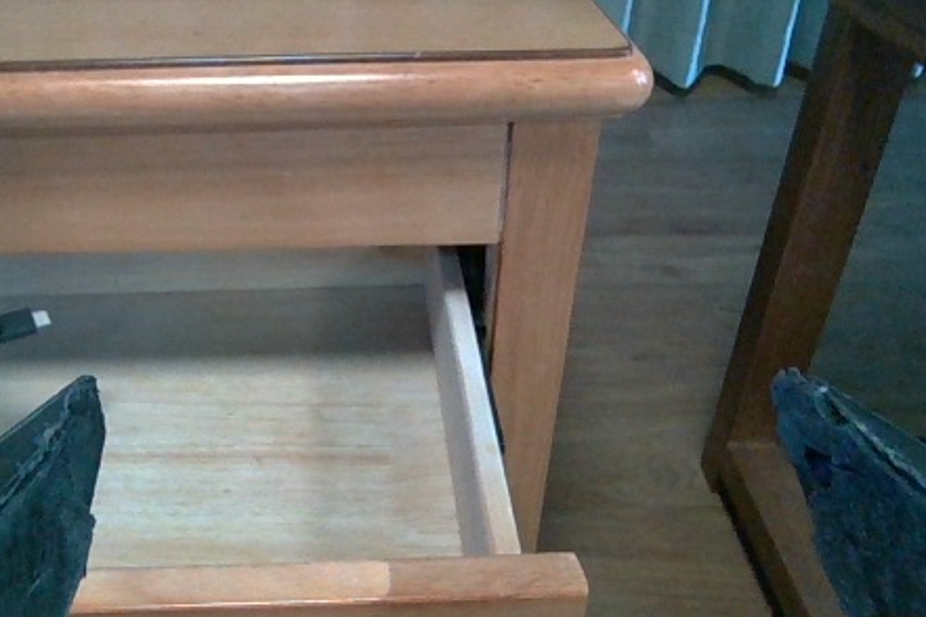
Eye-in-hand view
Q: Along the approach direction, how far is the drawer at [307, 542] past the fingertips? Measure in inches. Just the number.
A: 6.7
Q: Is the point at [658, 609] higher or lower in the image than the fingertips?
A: lower
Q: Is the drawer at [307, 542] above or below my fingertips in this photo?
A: below
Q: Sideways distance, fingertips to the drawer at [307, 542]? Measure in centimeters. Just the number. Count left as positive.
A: +3.3
